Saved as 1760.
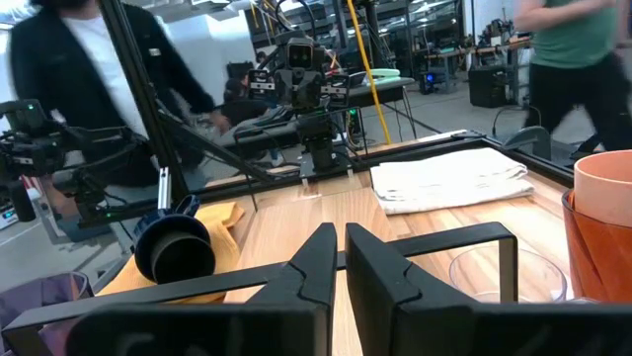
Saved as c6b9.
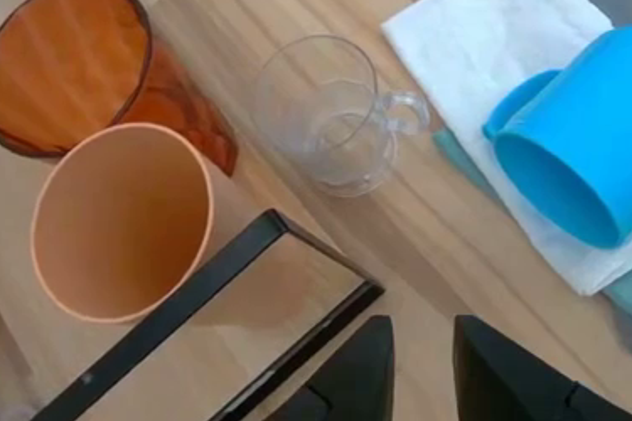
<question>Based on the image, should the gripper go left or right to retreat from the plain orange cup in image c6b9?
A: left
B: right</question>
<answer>B</answer>
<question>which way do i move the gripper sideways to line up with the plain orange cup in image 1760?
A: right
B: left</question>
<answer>A</answer>
